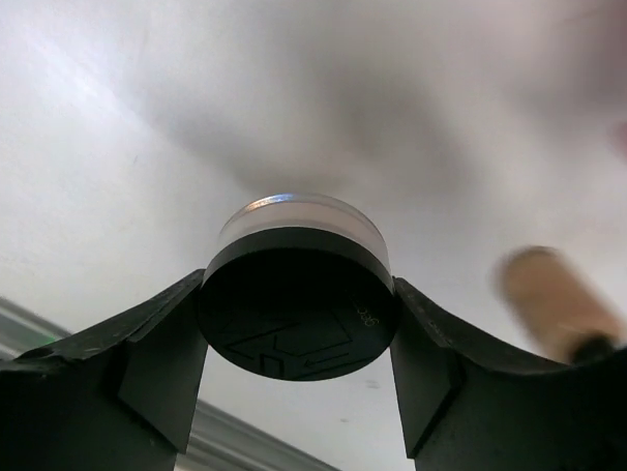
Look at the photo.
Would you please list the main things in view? Gripper fingers, round black-faced object, blurry tan cylinder, pale surface, grey metallic-looking strip
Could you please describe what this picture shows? Two dark gripper fingers hold a round object with a black face and a pale, clear-looking rim above a whitish surface, with a blurry tan cylindrical object off to the right.
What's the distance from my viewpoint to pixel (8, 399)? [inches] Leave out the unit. 2
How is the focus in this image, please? Gripped object fairly sharp, background blurry
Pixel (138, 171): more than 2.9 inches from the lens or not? Yes
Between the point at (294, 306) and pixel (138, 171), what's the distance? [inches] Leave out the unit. 4
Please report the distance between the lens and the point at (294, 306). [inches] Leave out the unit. 5
